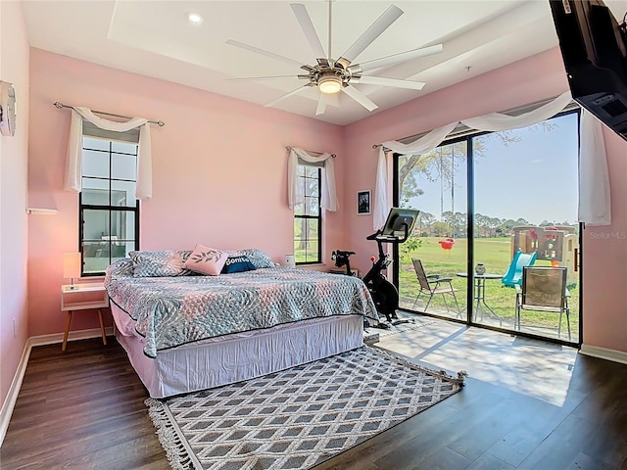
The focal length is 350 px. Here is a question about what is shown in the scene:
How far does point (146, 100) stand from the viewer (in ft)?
14.3

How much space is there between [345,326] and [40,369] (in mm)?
2709

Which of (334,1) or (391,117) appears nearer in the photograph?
(334,1)

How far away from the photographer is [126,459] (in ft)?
5.84

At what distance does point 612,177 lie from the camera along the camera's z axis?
3.30 meters

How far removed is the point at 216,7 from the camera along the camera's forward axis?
3.22 m

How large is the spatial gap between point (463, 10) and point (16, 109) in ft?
12.4

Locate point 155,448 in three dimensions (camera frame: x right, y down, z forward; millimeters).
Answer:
(-857, 1159, 1877)

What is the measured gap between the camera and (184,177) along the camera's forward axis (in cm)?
461

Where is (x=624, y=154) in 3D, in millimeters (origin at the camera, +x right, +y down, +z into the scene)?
(2889, -751, 3219)

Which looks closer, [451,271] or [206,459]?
[206,459]

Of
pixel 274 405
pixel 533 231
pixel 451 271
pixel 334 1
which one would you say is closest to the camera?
pixel 274 405

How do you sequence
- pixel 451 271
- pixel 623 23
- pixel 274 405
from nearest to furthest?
pixel 623 23 → pixel 274 405 → pixel 451 271

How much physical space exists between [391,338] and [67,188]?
3938 millimetres

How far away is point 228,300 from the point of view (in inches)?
104

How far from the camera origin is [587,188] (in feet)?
11.0

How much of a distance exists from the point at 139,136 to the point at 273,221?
2175 millimetres

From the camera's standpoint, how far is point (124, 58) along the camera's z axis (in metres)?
3.91

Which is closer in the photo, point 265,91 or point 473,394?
point 473,394

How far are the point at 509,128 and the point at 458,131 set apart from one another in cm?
72

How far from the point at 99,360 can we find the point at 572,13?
4138mm

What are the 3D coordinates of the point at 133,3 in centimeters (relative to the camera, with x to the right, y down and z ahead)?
(-166, -214, 320)

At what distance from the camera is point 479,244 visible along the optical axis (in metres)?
4.49
